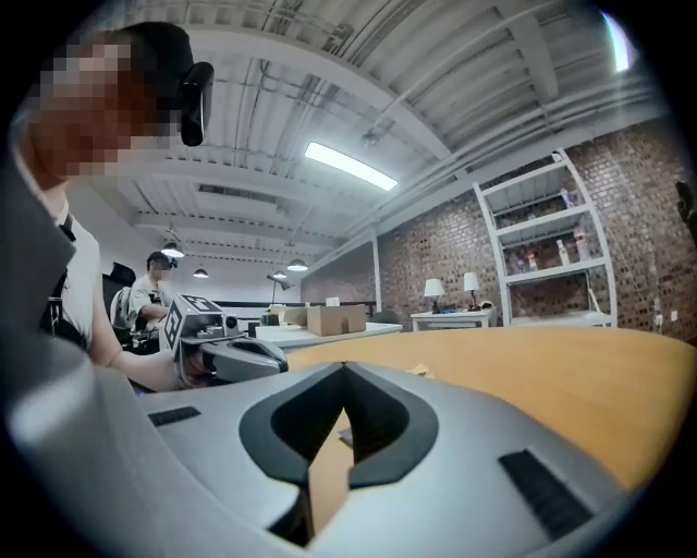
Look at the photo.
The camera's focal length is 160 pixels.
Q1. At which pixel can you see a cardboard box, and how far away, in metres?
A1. (x=335, y=319), 0.73 meters

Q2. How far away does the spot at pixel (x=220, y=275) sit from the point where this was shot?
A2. About 4.67 meters.

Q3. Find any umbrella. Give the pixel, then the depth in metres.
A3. Not in view.

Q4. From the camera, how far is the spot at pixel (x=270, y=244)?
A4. About 4.93 meters.

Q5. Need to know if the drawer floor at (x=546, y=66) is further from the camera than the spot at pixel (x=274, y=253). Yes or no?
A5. No drawer floor visible.

